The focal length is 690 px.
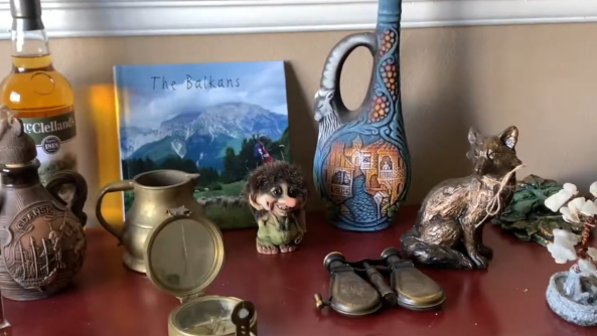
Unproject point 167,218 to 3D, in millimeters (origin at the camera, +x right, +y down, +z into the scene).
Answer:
(-140, 54, 735)

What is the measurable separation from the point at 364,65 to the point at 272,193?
0.96ft

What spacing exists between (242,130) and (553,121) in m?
0.50

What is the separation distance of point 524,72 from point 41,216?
2.43ft

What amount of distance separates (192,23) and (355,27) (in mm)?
236

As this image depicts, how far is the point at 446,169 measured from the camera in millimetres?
1100

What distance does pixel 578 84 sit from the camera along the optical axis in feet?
3.62

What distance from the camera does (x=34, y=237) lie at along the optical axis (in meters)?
0.73

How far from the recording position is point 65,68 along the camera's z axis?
94 cm

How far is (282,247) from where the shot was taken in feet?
2.92

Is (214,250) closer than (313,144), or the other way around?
(214,250)

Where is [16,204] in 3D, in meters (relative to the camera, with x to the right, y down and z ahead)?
(-0.30, 0.04, 0.73)

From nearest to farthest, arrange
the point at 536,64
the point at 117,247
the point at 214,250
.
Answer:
1. the point at 214,250
2. the point at 117,247
3. the point at 536,64

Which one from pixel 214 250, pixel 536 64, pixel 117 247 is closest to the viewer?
pixel 214 250

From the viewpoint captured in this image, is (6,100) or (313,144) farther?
(313,144)

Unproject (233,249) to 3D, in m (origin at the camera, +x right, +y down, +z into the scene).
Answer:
(-0.09, 0.11, 0.91)

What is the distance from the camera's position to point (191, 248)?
2.45 ft

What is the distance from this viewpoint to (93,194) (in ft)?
3.24

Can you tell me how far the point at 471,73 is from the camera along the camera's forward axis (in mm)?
1062

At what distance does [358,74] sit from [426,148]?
0.54 ft

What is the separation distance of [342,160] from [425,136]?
22cm

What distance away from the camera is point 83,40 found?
0.93 metres

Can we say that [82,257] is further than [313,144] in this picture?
No
